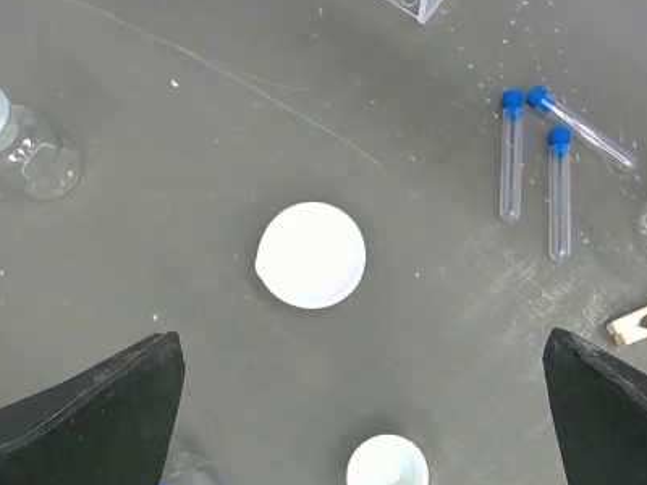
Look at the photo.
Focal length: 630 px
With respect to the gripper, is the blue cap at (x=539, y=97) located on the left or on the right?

right

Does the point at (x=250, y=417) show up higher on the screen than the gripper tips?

no

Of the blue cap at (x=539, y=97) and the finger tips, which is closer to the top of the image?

the blue cap at (x=539, y=97)

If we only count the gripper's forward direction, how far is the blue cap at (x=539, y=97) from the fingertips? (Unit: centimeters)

27.4

